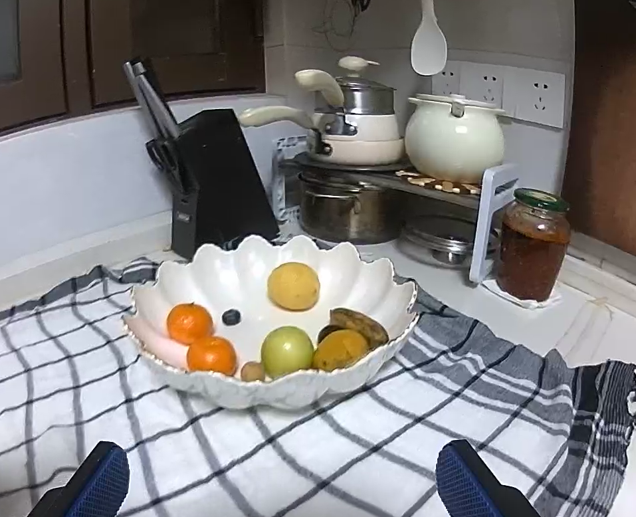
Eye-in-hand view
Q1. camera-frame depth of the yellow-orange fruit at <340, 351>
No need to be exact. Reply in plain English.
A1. I'd estimate 326 millimeters.

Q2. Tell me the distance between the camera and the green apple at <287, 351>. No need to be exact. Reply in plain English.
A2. Its depth is about 344 millimeters.

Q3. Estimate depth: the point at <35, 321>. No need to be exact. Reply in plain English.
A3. Close to 452 millimeters.

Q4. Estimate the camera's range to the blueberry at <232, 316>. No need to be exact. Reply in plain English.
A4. Roughly 441 millimeters from the viewpoint.

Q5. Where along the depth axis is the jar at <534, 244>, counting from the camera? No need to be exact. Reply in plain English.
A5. 496 millimeters from the camera.

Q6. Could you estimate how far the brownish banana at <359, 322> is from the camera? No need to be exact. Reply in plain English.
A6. Maybe 388 millimeters.

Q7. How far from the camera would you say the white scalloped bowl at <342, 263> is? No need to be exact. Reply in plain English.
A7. I'd estimate 497 millimeters.

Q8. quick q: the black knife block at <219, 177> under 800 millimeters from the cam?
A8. Yes.

